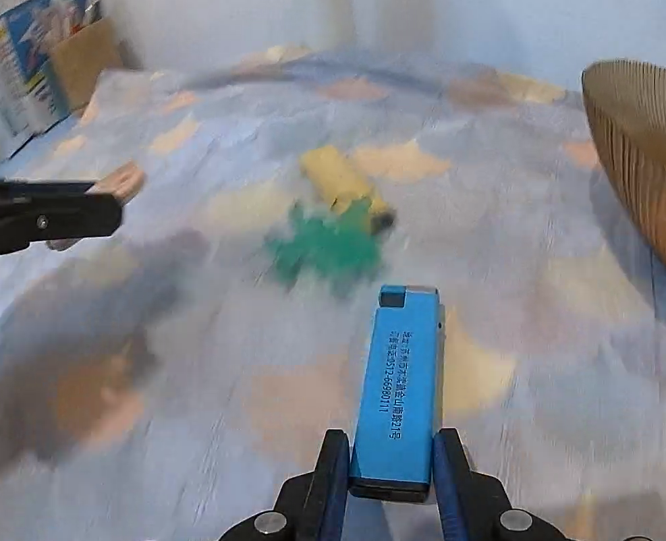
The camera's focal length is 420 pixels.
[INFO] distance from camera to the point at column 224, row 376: 6.0 in
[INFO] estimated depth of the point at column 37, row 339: 7.3 in
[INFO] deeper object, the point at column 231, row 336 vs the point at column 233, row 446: the point at column 231, row 336
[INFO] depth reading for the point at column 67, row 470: 5.1 in
